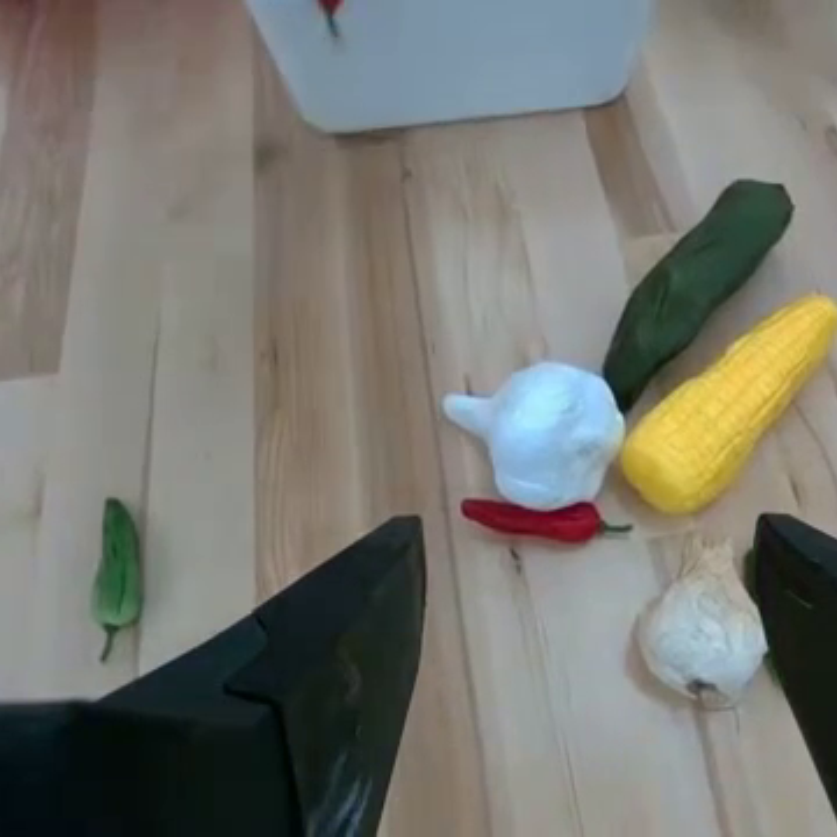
[request] If the left and right halves of the photo were swapped, would the yellow corn cob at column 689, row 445 end up in the left half?
1. yes 2. no
[reply] 1
[request] Would pushing the dark cucumber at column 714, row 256 to the left, as seen from the camera, move it toward the small red chili at column 570, row 524?
1. yes 2. no
[reply] 1
[request] Scanning the image like a line of English text, which would you come to first, the small red chili at column 570, row 524 or the dark cucumber?
1. the dark cucumber 2. the small red chili
[reply] 2
[request] Turn the image upside down: which of the yellow corn cob or the dark cucumber would now appear higher?
1. the dark cucumber 2. the yellow corn cob
[reply] 2
